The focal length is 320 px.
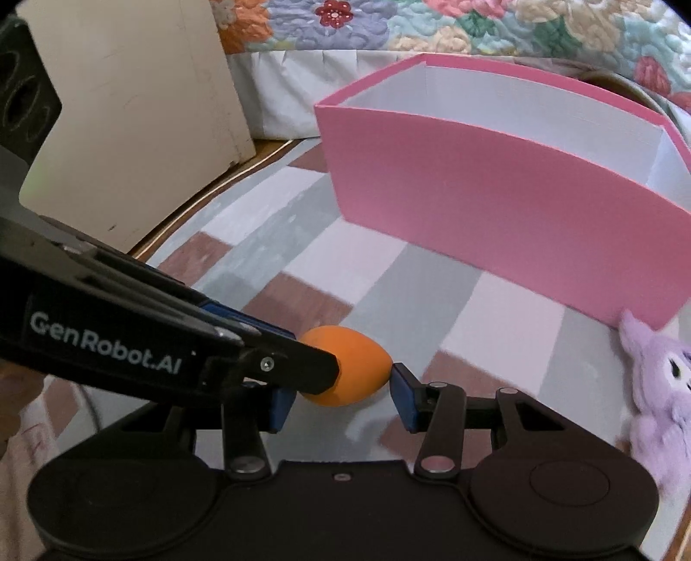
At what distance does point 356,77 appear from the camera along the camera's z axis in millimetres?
342

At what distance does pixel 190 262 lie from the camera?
0.926ft

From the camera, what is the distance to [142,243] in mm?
327

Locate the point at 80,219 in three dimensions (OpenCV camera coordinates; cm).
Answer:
(-27.7, -8.4, 25.2)

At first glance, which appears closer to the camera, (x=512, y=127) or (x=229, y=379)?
(x=229, y=379)

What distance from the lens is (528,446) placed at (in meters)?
0.056

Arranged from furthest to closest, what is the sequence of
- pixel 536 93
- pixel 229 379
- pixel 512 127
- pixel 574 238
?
pixel 512 127 → pixel 536 93 → pixel 574 238 → pixel 229 379

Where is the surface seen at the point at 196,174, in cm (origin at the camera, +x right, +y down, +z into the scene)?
(-18.3, -15.7, 35.6)

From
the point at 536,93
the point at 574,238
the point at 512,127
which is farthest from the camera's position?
the point at 512,127

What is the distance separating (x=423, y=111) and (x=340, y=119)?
0.192m

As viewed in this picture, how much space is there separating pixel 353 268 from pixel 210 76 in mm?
308

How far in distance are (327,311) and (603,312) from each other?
0.195 meters

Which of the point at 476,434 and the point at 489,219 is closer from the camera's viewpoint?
the point at 476,434

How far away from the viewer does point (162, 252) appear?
0.303 m

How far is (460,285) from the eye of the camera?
0.708 ft

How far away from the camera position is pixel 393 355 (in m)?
0.192

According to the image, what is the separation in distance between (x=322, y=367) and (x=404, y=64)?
30.9cm

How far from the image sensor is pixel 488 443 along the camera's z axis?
5.77 inches

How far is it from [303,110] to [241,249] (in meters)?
0.241

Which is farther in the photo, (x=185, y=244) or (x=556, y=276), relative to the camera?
(x=185, y=244)

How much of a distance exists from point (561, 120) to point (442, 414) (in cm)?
33.6

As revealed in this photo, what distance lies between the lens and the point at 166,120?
28.7 centimetres

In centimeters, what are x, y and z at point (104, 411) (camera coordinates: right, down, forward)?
(-18.7, 8.9, 19.2)
